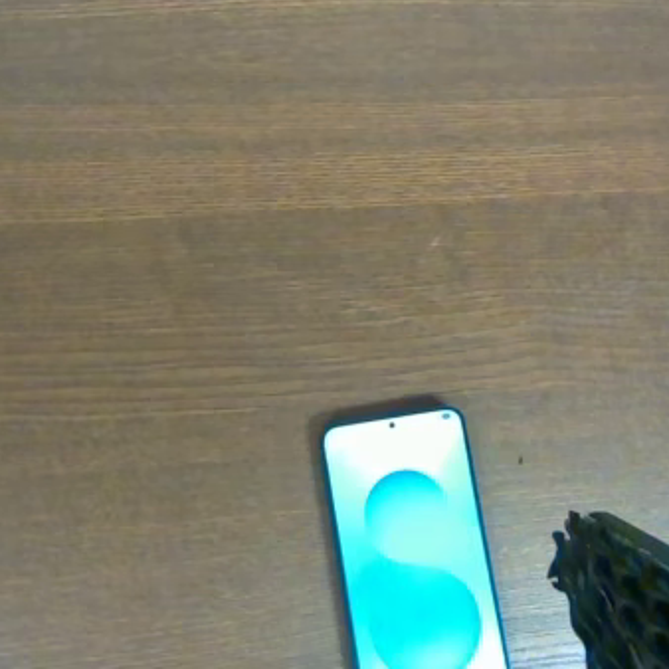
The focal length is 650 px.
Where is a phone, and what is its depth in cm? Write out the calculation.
Location: (424, 618)
Endpoints: (340, 557), (483, 535)
Span in pixels = sqrt((483 - 340)^2 + (557 - 535)^2) = 145 px
Real span: about 7.4 cm
Depth = focal length * real span / span in pixels = 650 * 7.4 / 145 = 33.2 cm
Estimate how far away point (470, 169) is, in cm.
36.5
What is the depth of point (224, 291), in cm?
34.2
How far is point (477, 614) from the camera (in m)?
0.318
